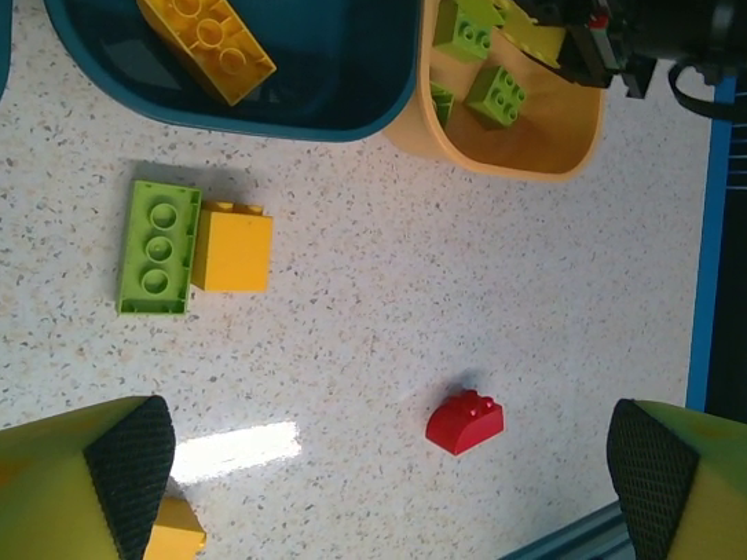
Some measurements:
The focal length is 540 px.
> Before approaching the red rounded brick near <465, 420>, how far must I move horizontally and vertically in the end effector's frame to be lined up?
The gripper should go 52 mm to the right and 210 mm down.
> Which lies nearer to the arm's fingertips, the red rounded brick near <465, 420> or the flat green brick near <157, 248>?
Closer one's the flat green brick.
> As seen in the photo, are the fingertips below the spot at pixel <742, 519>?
No.
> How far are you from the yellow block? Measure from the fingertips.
My estimate: 183 mm.
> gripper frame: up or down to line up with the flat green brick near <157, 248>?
To aim directly at the flat green brick near <157, 248>, the end effector must shift, in its own frame, down.
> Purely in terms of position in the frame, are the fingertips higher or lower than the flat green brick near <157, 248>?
The fingertips are lower in the frame.
